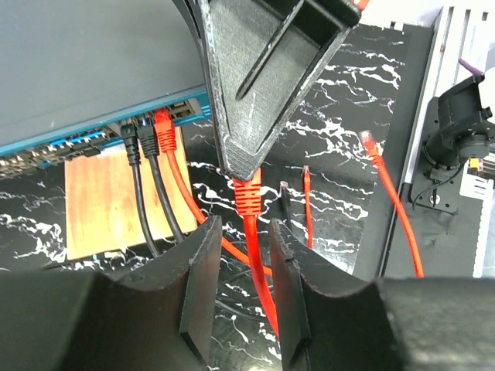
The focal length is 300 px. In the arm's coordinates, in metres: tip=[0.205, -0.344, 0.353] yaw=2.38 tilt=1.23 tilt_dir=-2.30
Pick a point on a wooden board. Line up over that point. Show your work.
Wooden board: pixel (102, 214)
Going straight down, the gripper lands at: (244, 227)
Gap right in the image: about -0.283 m
Gap up in the image: about 0.103 m
Image right, in the arm's axes = (cos(yaw), sin(yaw)) = (cos(2.38), sin(2.38)) = (-0.724, 0.690)
Image up, in the arm's axes = (-sin(yaw), cos(yaw)) = (-0.690, -0.724)
Move = gap right * image right + gap up * image up = -0.283 * (-0.724, 0.690) + 0.103 * (-0.690, -0.724) = (0.134, -0.270) m
New position = tip + move = (0.205, -0.344) + (0.134, -0.270) = (0.339, -0.614) m
Distance to move = sqrt(0.134^2 + (-0.270)^2) = 0.301 m
Lined up to begin with (within 0.02 m)? 0.301 >= 0.02, so no
